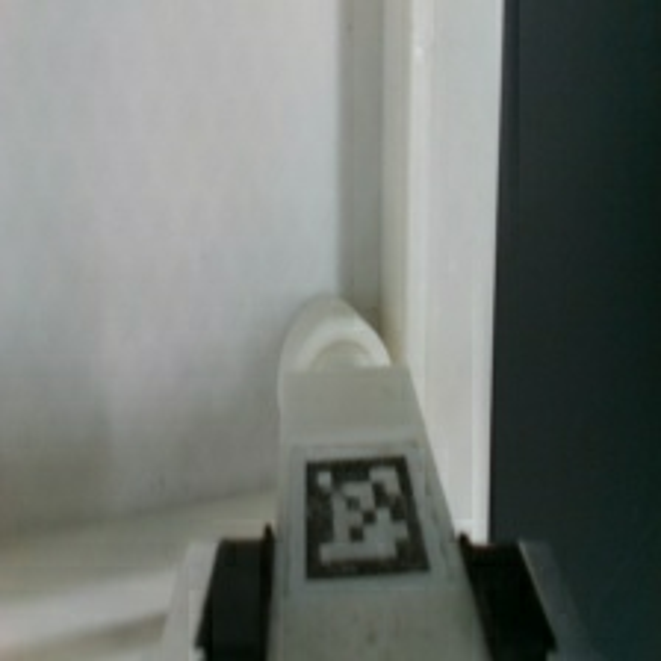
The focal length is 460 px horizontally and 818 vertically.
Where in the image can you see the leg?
(361, 444)

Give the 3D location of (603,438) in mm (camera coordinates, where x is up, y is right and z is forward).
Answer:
(-25, 105, 184)

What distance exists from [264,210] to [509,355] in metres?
0.093

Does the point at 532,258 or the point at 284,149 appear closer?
the point at 284,149

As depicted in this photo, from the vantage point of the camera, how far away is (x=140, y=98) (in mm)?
133

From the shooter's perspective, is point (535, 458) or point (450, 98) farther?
point (535, 458)

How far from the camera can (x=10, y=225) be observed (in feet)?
0.422

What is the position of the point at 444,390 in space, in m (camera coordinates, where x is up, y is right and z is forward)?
(-0.011, 0.032, 0.135)

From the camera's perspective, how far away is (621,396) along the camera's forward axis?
183 millimetres

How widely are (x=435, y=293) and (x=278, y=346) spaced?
0.164ft

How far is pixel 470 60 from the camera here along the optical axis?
0.128 meters

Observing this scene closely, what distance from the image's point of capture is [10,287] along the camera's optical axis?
13.0cm

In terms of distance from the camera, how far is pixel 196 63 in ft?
0.445

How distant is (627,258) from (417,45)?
0.353 feet

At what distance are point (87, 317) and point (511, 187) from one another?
0.139 meters

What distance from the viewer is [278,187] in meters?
0.144

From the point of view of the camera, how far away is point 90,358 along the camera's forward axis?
13.6 centimetres
